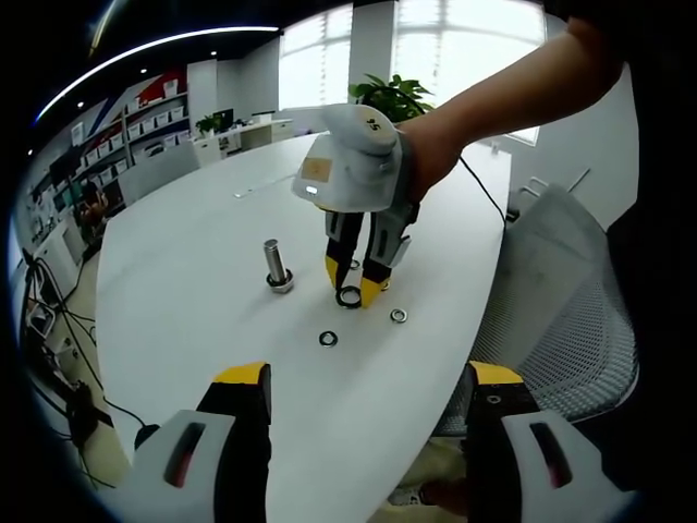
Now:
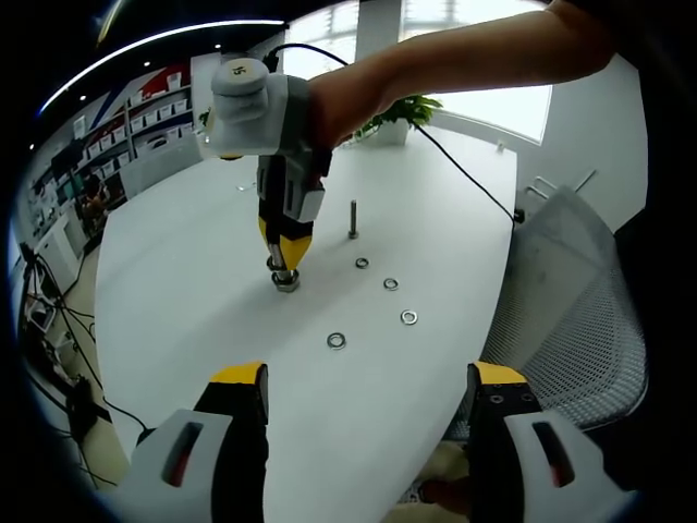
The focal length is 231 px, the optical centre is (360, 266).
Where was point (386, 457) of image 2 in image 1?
[377, 450]
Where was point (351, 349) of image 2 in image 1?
[343, 348]
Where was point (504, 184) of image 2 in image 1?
[499, 185]
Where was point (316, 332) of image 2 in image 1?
[309, 332]
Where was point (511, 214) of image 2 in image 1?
[503, 214]
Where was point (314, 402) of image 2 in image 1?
[308, 397]
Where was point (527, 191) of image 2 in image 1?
[522, 191]
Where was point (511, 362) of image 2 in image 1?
[500, 357]
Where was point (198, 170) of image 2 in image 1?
[197, 177]
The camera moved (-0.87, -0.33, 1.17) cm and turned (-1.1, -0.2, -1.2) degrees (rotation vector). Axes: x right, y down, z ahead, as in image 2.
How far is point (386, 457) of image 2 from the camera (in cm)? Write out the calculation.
Match in image 1: (377, 450)
Lens distortion: too large to triangulate
Depth: about 14.0 cm
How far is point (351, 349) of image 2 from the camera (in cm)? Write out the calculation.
Match in image 1: (343, 348)
Lens distortion: small
With the camera's turn undone = (343, 348) rotated by (1.1, 0.2, 1.2) degrees = (342, 343)
Shift in x = 342 - 351 = -9 px, too small to triangulate
Depth: about 21.8 cm
